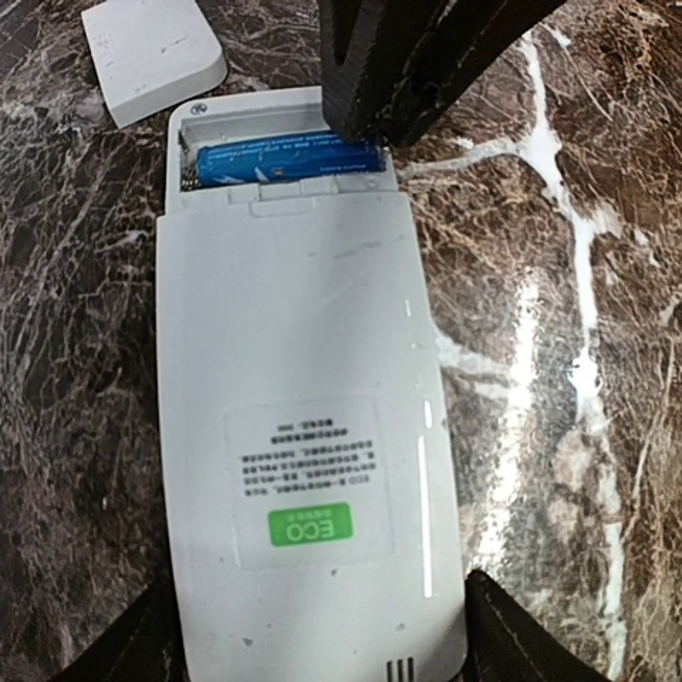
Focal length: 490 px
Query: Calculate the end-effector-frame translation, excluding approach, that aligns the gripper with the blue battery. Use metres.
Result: left: 0.003 m, up: 0.083 m
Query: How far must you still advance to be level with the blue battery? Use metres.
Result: about 0.047 m
